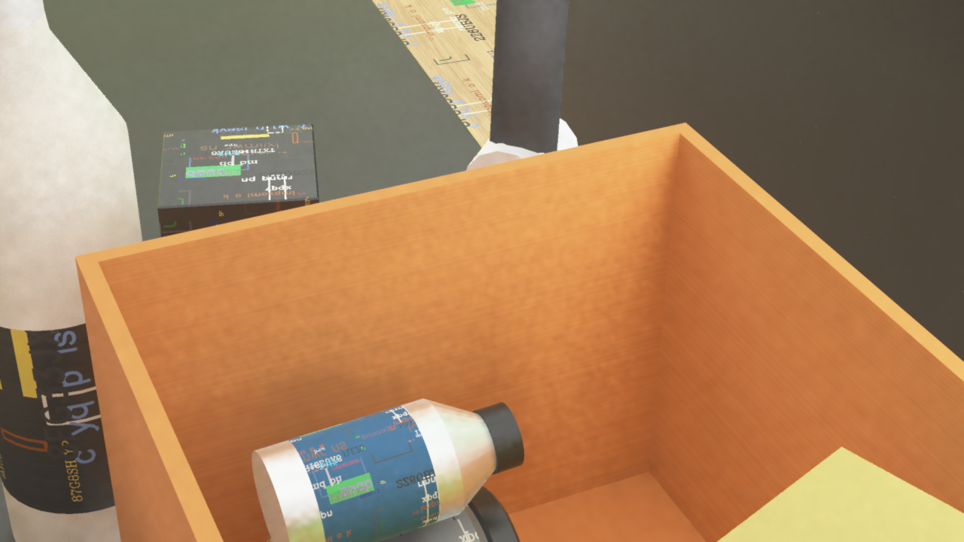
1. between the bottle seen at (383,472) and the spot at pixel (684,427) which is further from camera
the spot at pixel (684,427)
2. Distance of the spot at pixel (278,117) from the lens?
48.6 in
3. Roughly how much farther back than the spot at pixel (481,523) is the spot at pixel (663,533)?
4.9 in
